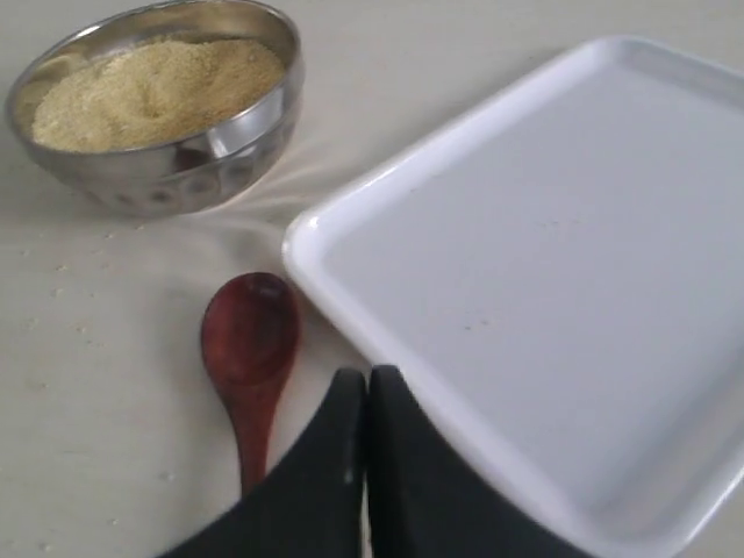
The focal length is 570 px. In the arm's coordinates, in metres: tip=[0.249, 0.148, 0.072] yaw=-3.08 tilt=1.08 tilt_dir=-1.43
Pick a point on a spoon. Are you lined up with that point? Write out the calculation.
Spoon: at (251, 316)
Where the gripper would land if lowered vertically: (402, 532)
Error right in the picture ≈ -0.057 m
Error up in the picture ≈ 0.081 m
Picture right, in the arm's axes = (cos(yaw), sin(yaw)) = (cos(-3.08), sin(-3.08)) = (-0.998, -0.062)
Picture up, in the arm's axes = (-sin(yaw), cos(yaw)) = (0.062, -0.998)
Move = error right · picture right + error up · picture up = -0.057 · (-0.998, -0.062) + 0.081 · (0.062, -0.998) = (0.062, -0.077) m
Target = tip + move = (0.249, 0.148) + (0.062, -0.077) = (0.311, 0.071) m
Distance to move = √(0.062² + (-0.077)²) = 0.099 m
Lined up (within 0.02 m)? 0.099 ≥ 0.02, so no
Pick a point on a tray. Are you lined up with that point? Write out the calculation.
Tray: at (541, 260)
Where the gripper would land if lowered vertically: (402, 532)
Error right in the picture ≈ 0.066 m
Error up in the picture ≈ 0.112 m
Picture right, in the arm's axes = (cos(yaw), sin(yaw)) = (cos(-3.08), sin(-3.08)) = (-0.998, -0.062)
Picture up, in the arm's axes = (-sin(yaw), cos(yaw)) = (0.062, -0.998)
Move = error right · picture right + error up · picture up = 0.066 · (-0.998, -0.062) + 0.112 · (0.062, -0.998) = (-0.059, -0.116) m
Target = tip + move = (0.249, 0.148) + (-0.059, -0.116) = (0.190, 0.032) m
Distance to move = √((-0.059)² + (-0.116)²) = 0.130 m
Lined up (within 0.02 m)? 0.130 ≥ 0.02, so no
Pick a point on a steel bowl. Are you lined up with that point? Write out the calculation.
Steel bowl: at (192, 173)
Where the gripper would land if lowered vertically: (402, 532)
Error right in the picture ≈ -0.080 m
Error up in the picture ≈ 0.132 m
Picture right, in the arm's axes = (cos(yaw), sin(yaw)) = (cos(-3.08), sin(-3.08)) = (-0.998, -0.062)
Picture up, in the arm's axes = (-sin(yaw), cos(yaw)) = (0.062, -0.998)
Move = error right · picture right + error up · picture up = -0.080 · (-0.998, -0.062) + 0.132 · (0.062, -0.998) = (0.088, -0.127) m
Target = tip + move = (0.249, 0.148) + (0.088, -0.127) = (0.337, 0.021) m
Distance to move = √(0.088² + (-0.127)²) = 0.155 m
Lined up (within 0.02 m)? 0.155 ≥ 0.02, so no
